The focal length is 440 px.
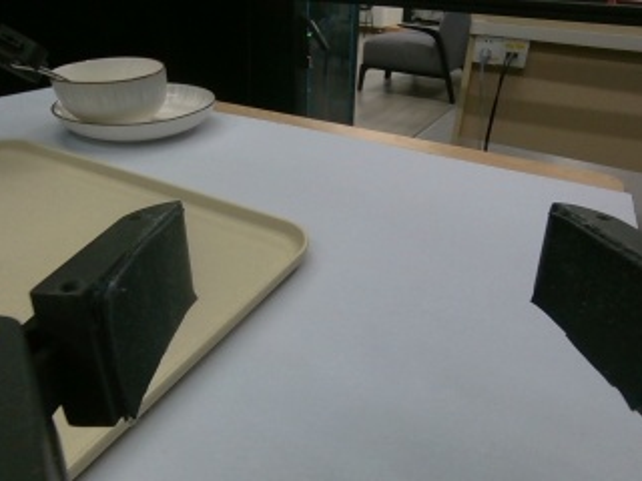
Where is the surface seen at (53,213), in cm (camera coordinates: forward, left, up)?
(34.9, 20.9, 2.1)

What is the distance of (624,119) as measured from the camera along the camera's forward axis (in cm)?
126.8

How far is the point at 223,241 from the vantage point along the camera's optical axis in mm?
316

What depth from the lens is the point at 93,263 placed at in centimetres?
7.6

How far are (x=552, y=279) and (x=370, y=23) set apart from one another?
4.238m

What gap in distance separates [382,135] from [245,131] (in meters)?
0.182

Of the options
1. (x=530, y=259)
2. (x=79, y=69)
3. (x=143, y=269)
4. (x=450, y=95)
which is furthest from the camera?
(x=450, y=95)

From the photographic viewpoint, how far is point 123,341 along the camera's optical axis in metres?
0.074

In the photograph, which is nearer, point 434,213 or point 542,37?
point 434,213

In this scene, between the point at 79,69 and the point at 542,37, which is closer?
the point at 79,69

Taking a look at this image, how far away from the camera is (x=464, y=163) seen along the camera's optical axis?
455 millimetres

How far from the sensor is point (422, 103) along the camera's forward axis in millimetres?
3154

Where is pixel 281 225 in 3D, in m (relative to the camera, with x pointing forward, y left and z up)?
(0.320, 0.028, 0.011)

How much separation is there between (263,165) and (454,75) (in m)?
3.187

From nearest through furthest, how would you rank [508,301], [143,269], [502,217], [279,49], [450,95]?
[143,269] < [508,301] < [502,217] < [279,49] < [450,95]

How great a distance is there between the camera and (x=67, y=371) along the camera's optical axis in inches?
2.84

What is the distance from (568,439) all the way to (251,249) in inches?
8.38

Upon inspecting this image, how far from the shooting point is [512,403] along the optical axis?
0.650 ft

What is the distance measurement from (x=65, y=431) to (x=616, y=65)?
5.017 feet

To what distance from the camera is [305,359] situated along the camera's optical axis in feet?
0.739

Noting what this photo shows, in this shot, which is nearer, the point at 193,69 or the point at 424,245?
the point at 424,245

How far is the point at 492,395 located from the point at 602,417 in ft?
0.157

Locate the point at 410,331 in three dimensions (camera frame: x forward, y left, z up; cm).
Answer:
(24.0, -5.0, -5.1)
